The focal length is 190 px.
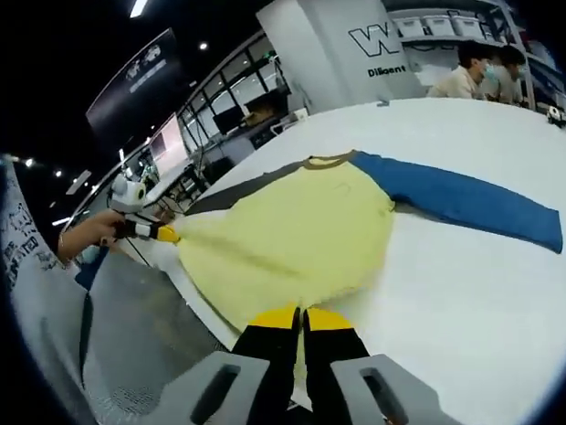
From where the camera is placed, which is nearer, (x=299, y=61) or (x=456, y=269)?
(x=456, y=269)

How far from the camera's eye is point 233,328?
204 millimetres

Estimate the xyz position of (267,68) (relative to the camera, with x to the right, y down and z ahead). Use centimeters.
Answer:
(-36.8, -289.7, 307.6)

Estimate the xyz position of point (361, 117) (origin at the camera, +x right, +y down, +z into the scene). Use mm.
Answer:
(316, -398, 684)

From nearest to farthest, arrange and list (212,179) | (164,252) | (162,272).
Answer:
(162,272)
(164,252)
(212,179)

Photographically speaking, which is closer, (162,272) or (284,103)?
(162,272)

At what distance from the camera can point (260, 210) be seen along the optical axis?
0.382 metres

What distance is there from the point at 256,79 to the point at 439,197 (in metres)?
4.299

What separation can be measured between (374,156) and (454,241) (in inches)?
10.12

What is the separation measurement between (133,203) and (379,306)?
18.03 inches

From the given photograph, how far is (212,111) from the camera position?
181.26 inches

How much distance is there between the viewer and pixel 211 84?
3970 mm

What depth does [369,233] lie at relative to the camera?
0.222 m

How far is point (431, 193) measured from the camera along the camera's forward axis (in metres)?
0.218

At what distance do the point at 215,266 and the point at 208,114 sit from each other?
570.5 centimetres

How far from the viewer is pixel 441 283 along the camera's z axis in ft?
0.430

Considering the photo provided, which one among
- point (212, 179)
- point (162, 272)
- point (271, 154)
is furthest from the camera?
point (212, 179)

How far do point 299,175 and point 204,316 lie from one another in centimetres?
34.8

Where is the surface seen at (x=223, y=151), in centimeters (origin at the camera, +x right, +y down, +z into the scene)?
(-87.3, -88.9, 261.6)

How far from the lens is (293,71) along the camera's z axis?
7.311 feet

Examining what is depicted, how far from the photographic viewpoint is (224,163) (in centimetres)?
268.3

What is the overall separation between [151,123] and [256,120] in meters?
4.623

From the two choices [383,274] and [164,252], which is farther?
[164,252]
